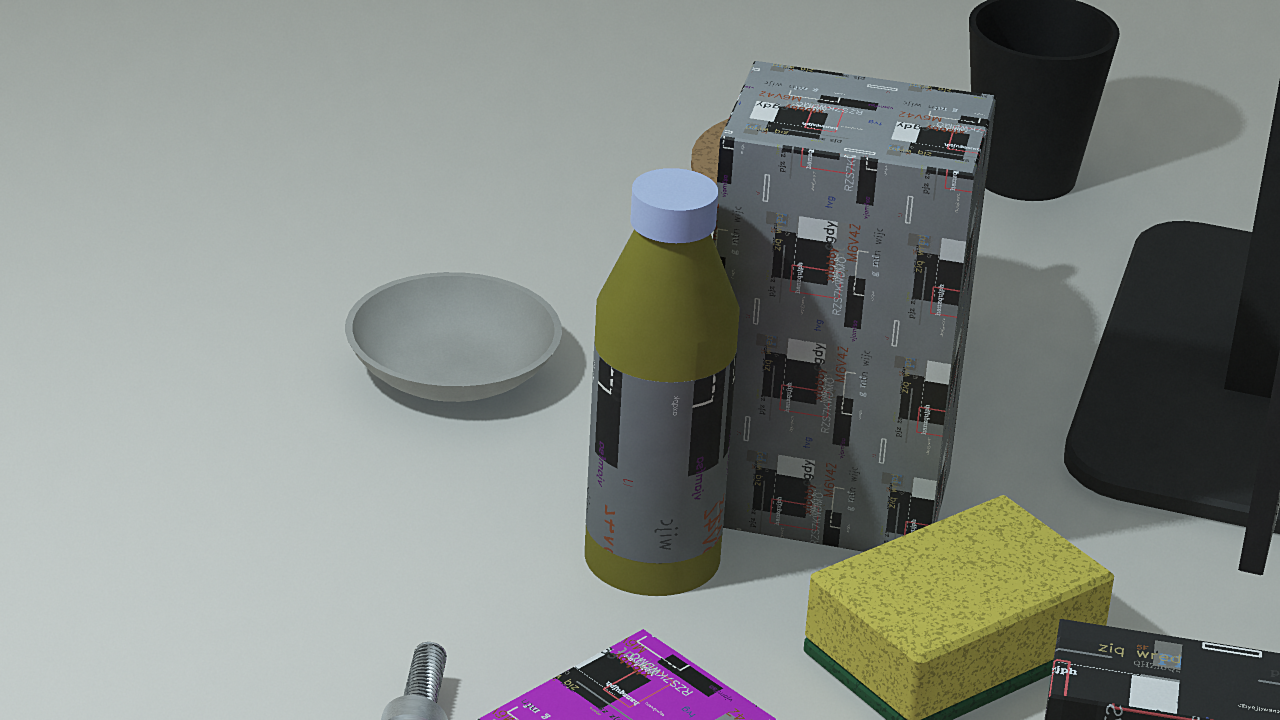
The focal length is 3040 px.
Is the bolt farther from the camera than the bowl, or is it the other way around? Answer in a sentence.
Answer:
The bowl is farther.
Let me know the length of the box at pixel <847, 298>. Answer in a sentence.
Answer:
It measures roughly 7.0 inches.
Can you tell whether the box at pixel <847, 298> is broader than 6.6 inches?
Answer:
No
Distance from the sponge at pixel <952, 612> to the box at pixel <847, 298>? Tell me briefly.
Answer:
Around 4.7 inches, point to point.
